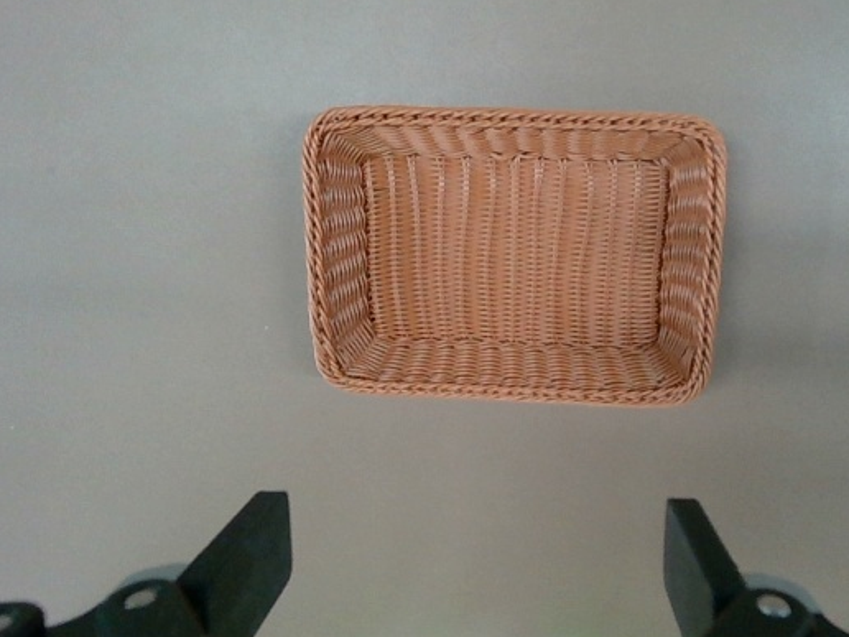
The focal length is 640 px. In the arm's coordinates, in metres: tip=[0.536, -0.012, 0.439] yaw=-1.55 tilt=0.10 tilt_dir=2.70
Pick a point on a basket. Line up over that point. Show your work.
Basket: pixel (504, 252)
Going straight down, the gripper lands at: (529, 273)
Error right in the image ≈ -0.023 m
Error up in the image ≈ 0.020 m
Image right, in the arm's axes = (cos(yaw), sin(yaw)) = (cos(-1.55), sin(-1.55)) = (0.021, -1.000)
Image up, in the arm's axes = (-sin(yaw), cos(yaw)) = (1.000, 0.021)
Move = error right × image right + error up × image up = -0.023 × (0.021, -1.000) + 0.020 × (1.000, 0.021) = (0.020, 0.023) m
Goal = tip + move = (0.536, -0.012) + (0.020, 0.023) = (0.556, 0.011) m
Distance to move = √(0.020² + 0.023²) = 0.030 m
Lined up before moving (within 0.02 m)? 0.030 ≥ 0.02, so no
